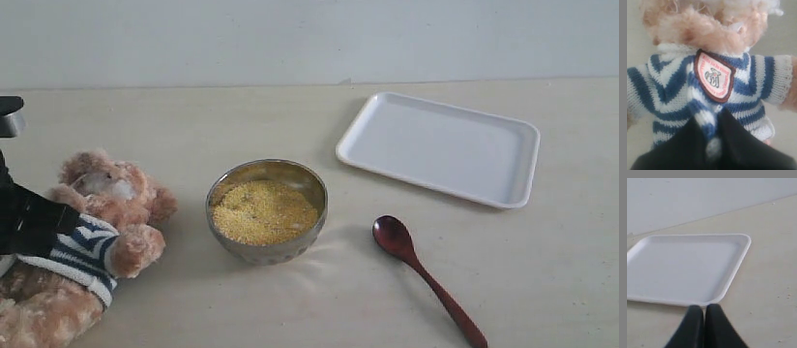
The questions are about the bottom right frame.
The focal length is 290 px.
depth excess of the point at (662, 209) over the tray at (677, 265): 13 cm.
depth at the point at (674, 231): 67 cm.
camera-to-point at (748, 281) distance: 46 cm.
